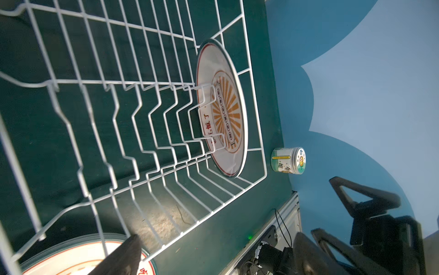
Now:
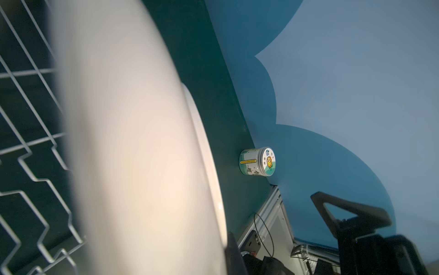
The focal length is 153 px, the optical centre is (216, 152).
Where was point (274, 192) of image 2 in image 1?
[294, 197]
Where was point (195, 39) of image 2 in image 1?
[255, 39]
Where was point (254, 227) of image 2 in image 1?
[274, 222]
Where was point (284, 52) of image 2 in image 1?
[330, 65]
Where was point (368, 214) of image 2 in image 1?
moved
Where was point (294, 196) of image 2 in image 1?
[313, 204]
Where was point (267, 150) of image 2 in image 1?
[301, 150]
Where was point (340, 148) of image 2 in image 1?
[370, 161]
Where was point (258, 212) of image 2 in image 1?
[279, 210]
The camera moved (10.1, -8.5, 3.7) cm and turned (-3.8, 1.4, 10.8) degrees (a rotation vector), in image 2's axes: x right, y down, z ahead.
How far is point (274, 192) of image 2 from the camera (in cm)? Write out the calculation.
Same point in image 1: (294, 197)
Lens distortion: small
Without the rotation = (294, 197) rotated by (3.8, -1.4, -10.8) degrees = (294, 171)
Disparity in y = 171 - 192 = -21 px
Pixels from centre = 171 - 152 = 19 px
Depth = (focal length × move down - pixels from centre × move ahead) / disparity = (153 × (-8.5) - 19 × 3.7) / (-21) = (-1300.5 - 70.3) / (-21) = -1370.8 / (-21) = 65.3 cm
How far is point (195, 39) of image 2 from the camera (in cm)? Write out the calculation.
Same point in image 1: (255, 39)
Lens distortion: small, but non-square pixels can throw off triangulation
Estimated depth ≈ 41.9 cm
